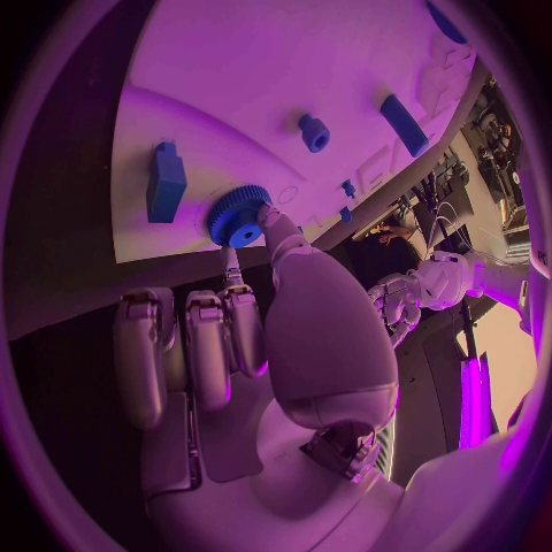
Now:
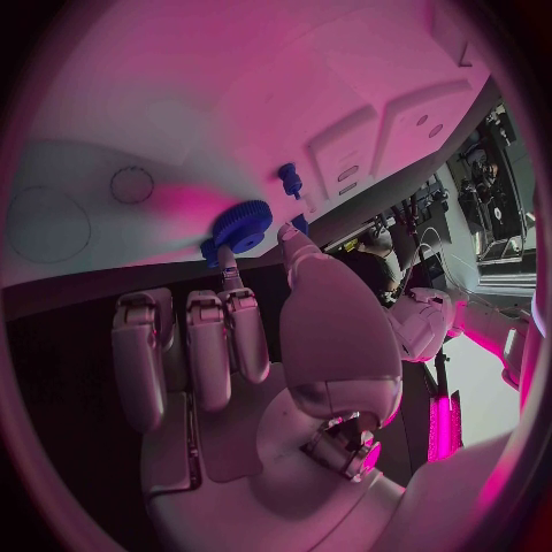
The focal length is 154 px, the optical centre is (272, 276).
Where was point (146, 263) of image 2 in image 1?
[255, 246]
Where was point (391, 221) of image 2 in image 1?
[414, 200]
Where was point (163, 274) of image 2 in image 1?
[254, 257]
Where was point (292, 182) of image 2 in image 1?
[351, 190]
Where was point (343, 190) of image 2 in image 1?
[373, 187]
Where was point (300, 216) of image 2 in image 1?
[346, 208]
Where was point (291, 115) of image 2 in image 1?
[354, 161]
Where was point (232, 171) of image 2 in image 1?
[325, 187]
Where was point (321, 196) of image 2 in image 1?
[359, 193]
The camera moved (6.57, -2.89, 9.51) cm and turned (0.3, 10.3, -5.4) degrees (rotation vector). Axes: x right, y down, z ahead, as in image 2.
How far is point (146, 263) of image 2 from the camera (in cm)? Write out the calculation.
Match in image 1: (255, 246)
Lens distortion: too large to triangulate
Depth by eye: about 12.6 cm
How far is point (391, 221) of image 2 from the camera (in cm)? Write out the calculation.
Match in image 1: (414, 200)
Lens distortion: too large to triangulate
Depth by eye: about 116.0 cm
